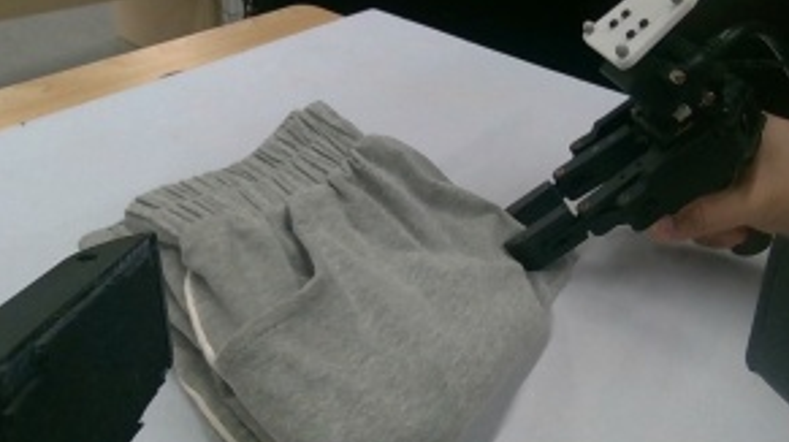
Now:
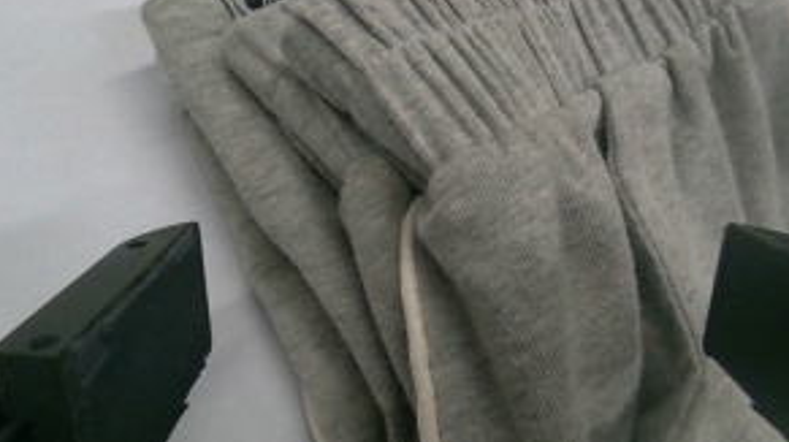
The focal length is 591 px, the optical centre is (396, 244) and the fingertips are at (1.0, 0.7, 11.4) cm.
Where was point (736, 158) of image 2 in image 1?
[390, 209]
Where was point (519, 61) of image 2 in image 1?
[232, 200]
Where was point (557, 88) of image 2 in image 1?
[258, 205]
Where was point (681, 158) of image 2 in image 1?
[353, 218]
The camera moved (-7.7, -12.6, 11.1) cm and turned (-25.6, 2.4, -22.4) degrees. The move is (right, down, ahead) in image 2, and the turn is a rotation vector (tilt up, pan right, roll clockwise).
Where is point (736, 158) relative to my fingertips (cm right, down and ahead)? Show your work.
In image 1: (390, 209)
Lens distortion: small
Corrected for the turn = (390, 209) rotated by (25.6, -2.4, 22.4) degrees = (435, -81)
Parallax in x = 435 - 736 = -301 px
Pixels from centre = 435 - 396 = 39 px
Depth = (focal length × move right - pixels from centre × move ahead) / parallax = (591 × (-7.7) - 39 × 11.1) / (-301) = (-4550.7 - 432.9) / (-301) = -4983.6 / (-301) = 16.6 cm
Right of the camera = (x - centre x) × depth / focal length = (736 - 396) × 16.6 / 591 = 9.5 cm
Down from the camera = (y - centre y) × depth / focal length = (158 - 244) × 16.6 / 591 = -2.4 cm
Offset = (right, down, depth) - fingertips = (9.5, -2.4, 16.6) - (1.0, 0.7, 11.4) = (8.5, -3.1, 5.2) cm
Would closing now pinch that exact spot? no
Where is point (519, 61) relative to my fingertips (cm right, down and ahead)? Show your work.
In image 1: (232, 200)
Lens distortion: small
Corrected for the turn = (232, 200) rotated by (25.6, -2.4, 22.4) degrees = (267, -173)
Parallax in x = 267 - 519 = -252 px
Pixels from centre = 267 - 396 = -129 px
Depth = (focal length × move right - pixels from centre × move ahead) / parallax = (591 × (-7.7) - (-129) × 11.1) / (-252) = (-4550.7 - (-1431.9)) / (-252) = -3118.8 / (-252) = 12.4 cm
Right of the camera = (x - centre x) × depth / focal length = (519 - 396) × 12.4 / 591 = 2.6 cm
Down from the camera = (y - centre y) × depth / focal length = (61 - 244) × 12.4 / 591 = -3.8 cm
Offset = (right, down, depth) - fingertips = (2.6, -3.8, 12.4) - (1.0, 0.7, 11.4) = (1.6, -4.5, 1.0) cm
Would closing now pinch that exact spot? no
